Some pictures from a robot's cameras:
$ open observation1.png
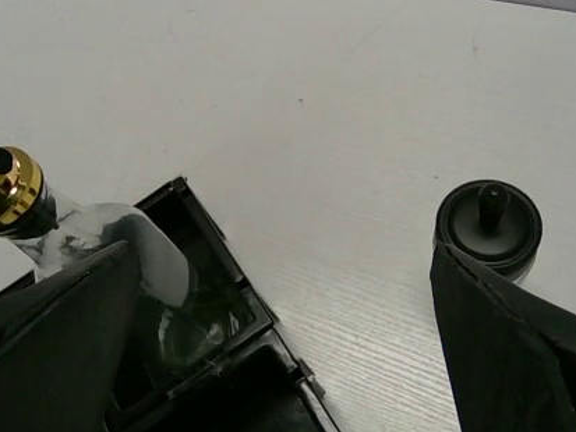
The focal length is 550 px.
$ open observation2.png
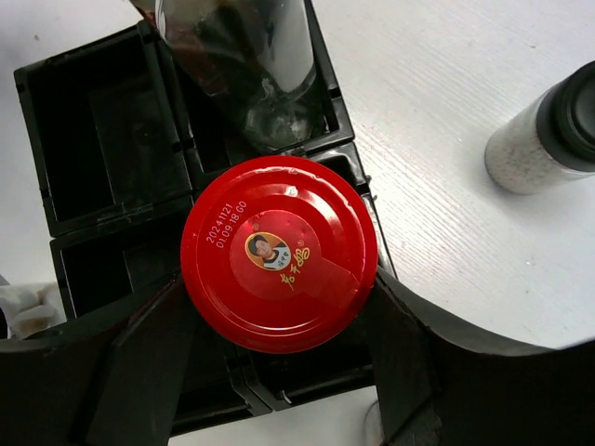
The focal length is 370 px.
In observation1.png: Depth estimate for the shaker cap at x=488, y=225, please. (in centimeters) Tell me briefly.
I'd say 31.0 centimeters.
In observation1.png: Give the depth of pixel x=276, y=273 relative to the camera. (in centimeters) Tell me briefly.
Its depth is about 45.4 centimeters.
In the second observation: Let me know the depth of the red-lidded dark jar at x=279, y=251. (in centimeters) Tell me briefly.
Roughly 12.1 centimeters.
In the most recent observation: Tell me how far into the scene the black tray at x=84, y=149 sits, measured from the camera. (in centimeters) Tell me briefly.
About 33.3 centimeters from the camera.
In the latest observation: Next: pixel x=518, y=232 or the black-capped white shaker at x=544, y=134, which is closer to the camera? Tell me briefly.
Pretty sure it's the black-capped white shaker at x=544, y=134.
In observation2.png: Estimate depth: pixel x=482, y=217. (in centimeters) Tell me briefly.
Estimated at 30.9 centimeters.
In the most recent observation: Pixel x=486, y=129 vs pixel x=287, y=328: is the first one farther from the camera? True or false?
true
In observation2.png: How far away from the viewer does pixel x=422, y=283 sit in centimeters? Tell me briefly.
Approximately 31.3 centimeters.
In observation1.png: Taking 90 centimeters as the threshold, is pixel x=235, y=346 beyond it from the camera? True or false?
false
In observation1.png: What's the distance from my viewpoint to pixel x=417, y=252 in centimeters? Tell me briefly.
It's roughly 43.5 centimeters from the lens.
